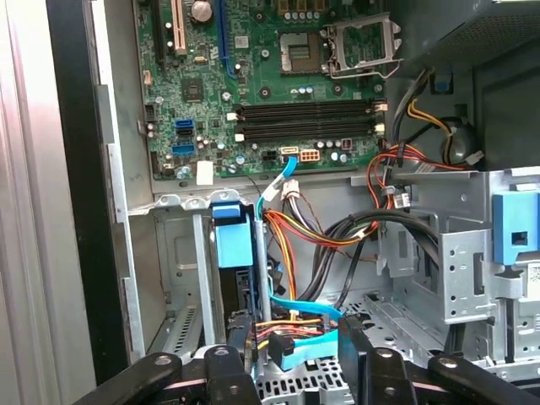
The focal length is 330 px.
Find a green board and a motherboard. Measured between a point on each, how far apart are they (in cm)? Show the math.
Green board: at (254, 38), depth ~ 33.8 cm
Motherboard: at (242, 96), depth ~ 33.9 cm
Difference across the image ~ 6.1 cm
Depth difference = 33.9 - 33.8 = 0.1 cm
Straight-line distance = sqrt(difference across the image**2 + depth difference**2) = sqrt(6.1**2 + 0.1**2) = 6.1 cm
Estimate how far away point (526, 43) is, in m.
0.30
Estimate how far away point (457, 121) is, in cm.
37.2
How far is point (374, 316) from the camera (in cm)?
33.9
